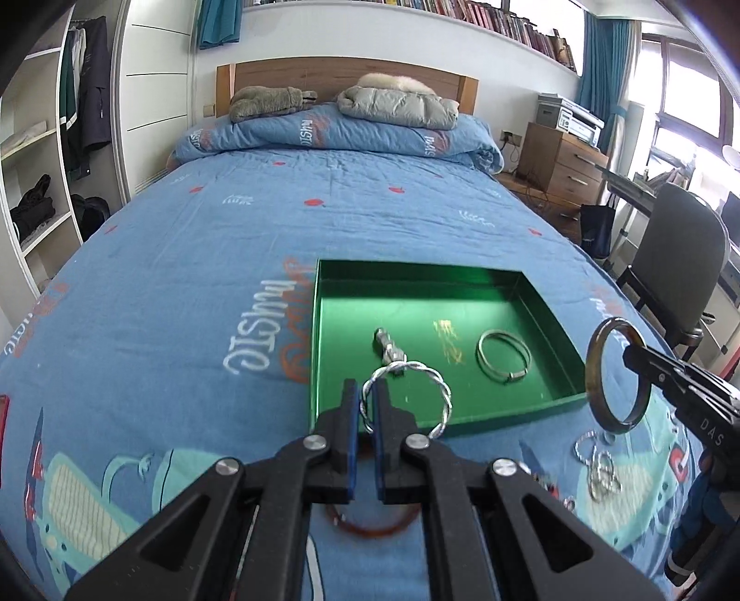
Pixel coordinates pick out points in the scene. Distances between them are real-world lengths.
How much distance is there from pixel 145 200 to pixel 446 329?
2.898ft

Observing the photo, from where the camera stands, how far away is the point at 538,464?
199 mm

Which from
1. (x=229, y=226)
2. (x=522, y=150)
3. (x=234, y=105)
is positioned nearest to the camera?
(x=229, y=226)

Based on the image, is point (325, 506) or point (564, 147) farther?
point (564, 147)

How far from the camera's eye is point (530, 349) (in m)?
0.309

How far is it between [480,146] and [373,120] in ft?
1.705

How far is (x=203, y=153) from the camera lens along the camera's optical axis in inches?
38.15

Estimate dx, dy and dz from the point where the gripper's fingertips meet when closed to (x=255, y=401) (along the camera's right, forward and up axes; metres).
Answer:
(-0.098, 0.099, -0.046)

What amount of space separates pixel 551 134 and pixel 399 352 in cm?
183.6

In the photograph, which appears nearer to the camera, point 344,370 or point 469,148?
point 344,370

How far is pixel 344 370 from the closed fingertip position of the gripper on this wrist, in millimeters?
138

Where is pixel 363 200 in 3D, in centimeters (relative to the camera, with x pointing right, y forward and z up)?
(-0.6, 61.0, 25.2)

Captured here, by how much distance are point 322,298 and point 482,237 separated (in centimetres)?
39.1

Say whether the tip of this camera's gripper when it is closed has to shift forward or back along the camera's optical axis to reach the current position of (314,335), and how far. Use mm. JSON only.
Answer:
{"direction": "forward", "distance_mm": 126}

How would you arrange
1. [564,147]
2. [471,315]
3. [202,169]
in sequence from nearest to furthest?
[471,315] → [202,169] → [564,147]

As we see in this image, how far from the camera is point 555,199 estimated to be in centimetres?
138.3

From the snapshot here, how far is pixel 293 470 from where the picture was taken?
6.1 cm

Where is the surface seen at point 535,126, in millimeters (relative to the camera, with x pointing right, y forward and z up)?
(1129, 1344, 1236)

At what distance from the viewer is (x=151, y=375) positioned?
22.9 centimetres

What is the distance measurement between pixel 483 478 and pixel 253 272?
0.371 metres

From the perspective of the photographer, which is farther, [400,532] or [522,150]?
[522,150]

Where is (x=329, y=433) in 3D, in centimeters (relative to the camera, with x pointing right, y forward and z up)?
(-1.1, 8.1, -3.7)

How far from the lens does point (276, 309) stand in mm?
316

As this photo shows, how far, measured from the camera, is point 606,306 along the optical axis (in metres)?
0.412

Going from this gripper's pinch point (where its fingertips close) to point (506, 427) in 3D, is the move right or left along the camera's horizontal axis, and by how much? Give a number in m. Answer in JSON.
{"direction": "right", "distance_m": 0.132}

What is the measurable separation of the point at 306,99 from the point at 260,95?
21.6 centimetres

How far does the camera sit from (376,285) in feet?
1.190
